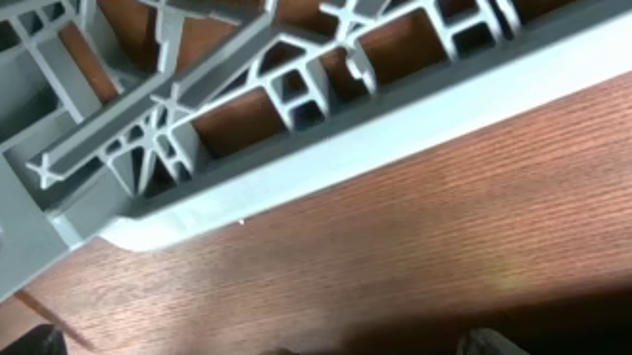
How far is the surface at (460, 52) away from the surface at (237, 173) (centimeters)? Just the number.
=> 10.2
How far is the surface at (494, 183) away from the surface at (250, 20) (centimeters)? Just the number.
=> 11.6
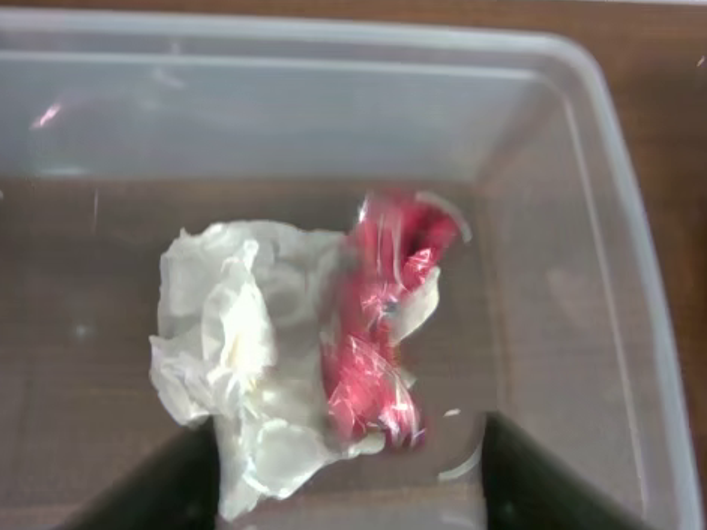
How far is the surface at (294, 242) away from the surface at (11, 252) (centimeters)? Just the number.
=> 14.9
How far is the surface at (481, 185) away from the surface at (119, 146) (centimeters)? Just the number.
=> 19.0
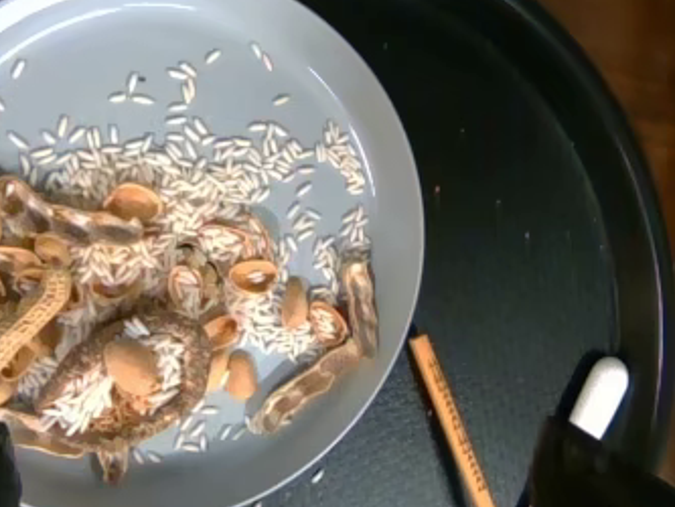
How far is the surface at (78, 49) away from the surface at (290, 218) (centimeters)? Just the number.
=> 8.5
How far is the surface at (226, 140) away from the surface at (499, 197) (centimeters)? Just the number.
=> 13.4
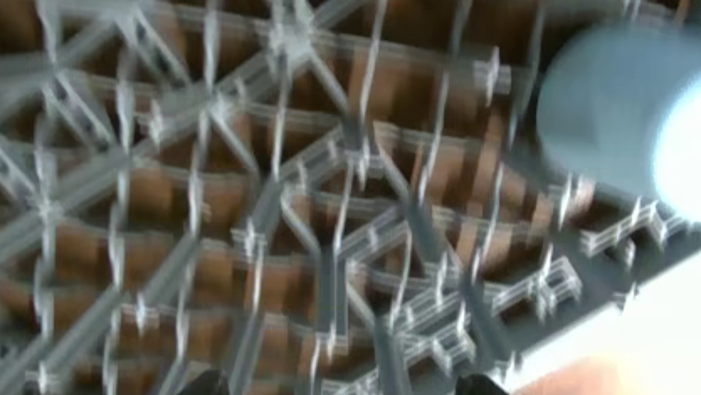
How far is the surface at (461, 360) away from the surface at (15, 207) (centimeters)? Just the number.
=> 26.0
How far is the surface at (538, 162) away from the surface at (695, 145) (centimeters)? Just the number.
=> 8.9
